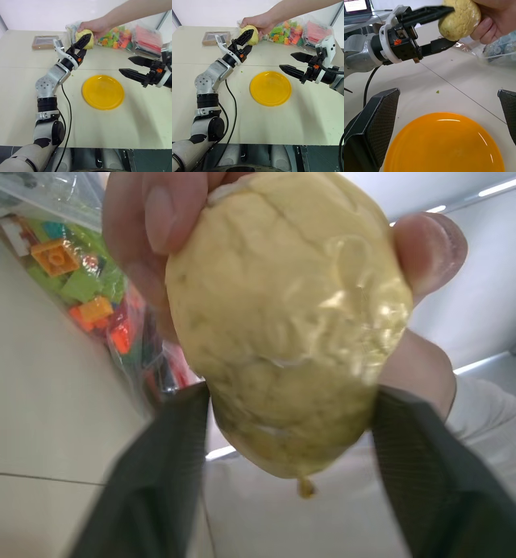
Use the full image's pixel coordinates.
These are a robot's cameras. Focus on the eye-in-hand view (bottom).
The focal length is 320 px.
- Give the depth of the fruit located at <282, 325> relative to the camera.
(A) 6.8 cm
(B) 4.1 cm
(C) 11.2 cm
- (A)
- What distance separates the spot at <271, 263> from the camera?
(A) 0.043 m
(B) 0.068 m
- (B)
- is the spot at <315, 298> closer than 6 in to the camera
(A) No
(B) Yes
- (B)
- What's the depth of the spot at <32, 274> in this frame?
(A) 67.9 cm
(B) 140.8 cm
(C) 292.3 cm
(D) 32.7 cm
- (D)
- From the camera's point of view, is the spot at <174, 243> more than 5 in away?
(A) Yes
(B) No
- (B)
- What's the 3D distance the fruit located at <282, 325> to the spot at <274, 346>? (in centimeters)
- 0.5 cm
